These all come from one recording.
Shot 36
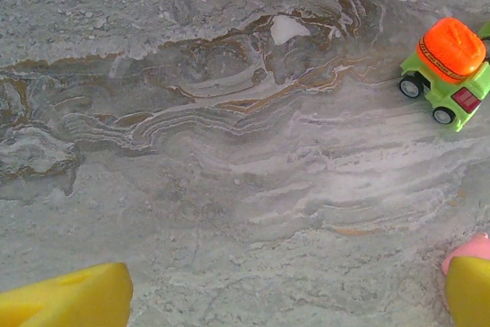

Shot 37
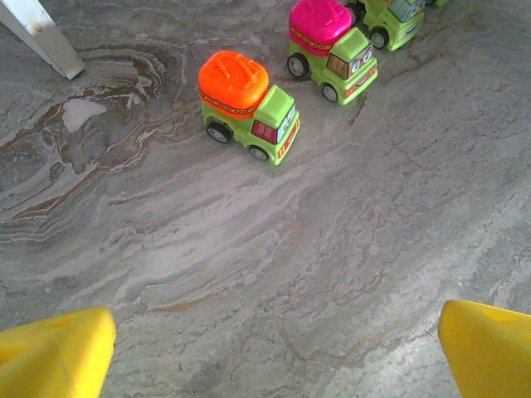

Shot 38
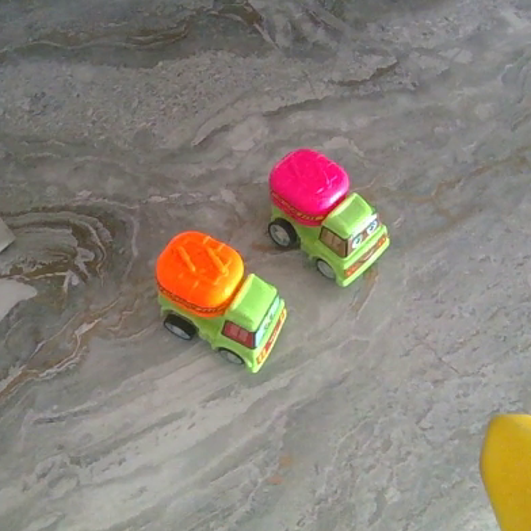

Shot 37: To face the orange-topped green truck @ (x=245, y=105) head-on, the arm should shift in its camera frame up.
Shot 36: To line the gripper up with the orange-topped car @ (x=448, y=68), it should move 7.8 centimetres to the right and 3.3 centimetres up.
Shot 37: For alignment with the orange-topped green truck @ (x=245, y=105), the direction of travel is left.
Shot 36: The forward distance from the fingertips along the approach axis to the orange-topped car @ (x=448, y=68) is 10.0 centimetres.
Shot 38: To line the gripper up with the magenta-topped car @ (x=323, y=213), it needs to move 4.2 centimetres to the right.
